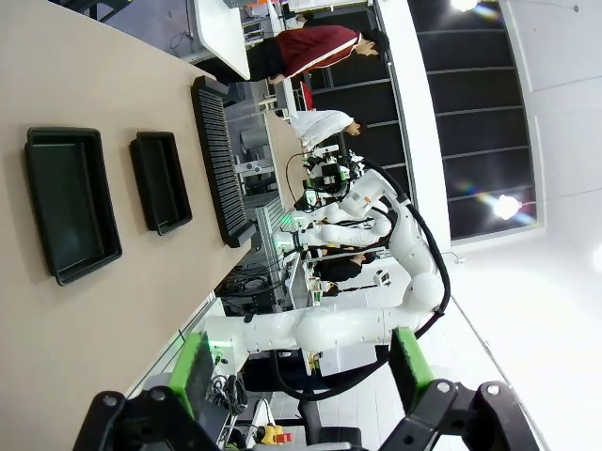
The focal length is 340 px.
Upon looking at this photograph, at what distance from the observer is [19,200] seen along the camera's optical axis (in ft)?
1.028

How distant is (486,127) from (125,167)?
17.978ft

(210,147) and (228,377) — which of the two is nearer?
(210,147)

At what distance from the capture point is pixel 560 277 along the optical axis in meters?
3.456

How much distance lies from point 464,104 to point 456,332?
3413 millimetres

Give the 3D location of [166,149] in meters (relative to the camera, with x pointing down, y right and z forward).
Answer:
(-0.177, -0.271, 0.681)

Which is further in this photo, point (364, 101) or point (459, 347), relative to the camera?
point (364, 101)

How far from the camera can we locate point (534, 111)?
418.2 centimetres

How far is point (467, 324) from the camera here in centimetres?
348.4

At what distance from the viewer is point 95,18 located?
1.236 metres

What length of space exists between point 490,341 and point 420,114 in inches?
133.13

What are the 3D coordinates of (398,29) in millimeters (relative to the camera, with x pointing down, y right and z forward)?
(-3107, 1593, 4412)

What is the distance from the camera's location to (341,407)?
2.824 meters

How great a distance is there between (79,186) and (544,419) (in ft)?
10.736

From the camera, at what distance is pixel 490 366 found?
2.794 m

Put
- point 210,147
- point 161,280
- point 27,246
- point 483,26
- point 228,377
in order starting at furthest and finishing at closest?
point 483,26
point 228,377
point 210,147
point 161,280
point 27,246

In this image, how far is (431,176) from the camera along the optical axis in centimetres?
494.4

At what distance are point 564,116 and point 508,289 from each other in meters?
2.605

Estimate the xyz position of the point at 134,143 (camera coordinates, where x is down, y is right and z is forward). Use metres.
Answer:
(-0.166, -0.297, 0.572)

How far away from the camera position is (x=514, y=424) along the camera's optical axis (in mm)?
76

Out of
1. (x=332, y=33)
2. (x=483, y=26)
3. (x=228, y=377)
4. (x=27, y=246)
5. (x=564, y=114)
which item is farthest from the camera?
(x=483, y=26)

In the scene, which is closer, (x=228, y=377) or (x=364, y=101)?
(x=228, y=377)

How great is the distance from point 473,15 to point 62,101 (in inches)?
234.81
